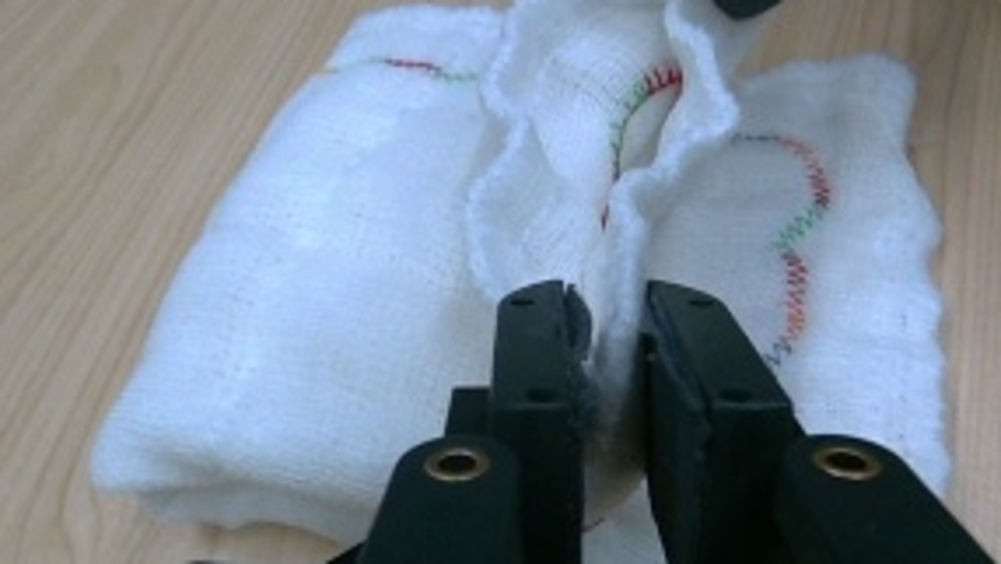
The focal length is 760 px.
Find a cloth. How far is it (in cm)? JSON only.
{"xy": [540, 141], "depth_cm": 11.7}
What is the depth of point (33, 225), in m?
0.210
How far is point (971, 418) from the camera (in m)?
0.151
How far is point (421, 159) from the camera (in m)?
0.152
